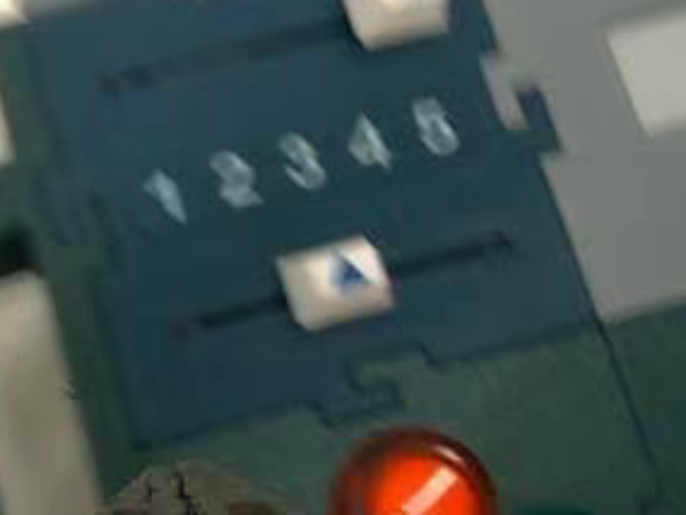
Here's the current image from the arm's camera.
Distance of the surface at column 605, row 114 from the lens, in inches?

The surface at column 605, row 114 sits about 10 in away.

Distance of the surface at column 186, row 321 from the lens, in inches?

The surface at column 186, row 321 sits about 8 in away.

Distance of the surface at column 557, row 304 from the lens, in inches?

The surface at column 557, row 304 sits about 9 in away.

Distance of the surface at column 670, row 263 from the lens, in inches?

The surface at column 670, row 263 sits about 10 in away.

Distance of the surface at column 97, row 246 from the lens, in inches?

The surface at column 97, row 246 sits about 8 in away.

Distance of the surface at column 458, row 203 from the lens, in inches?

The surface at column 458, row 203 sits about 9 in away.

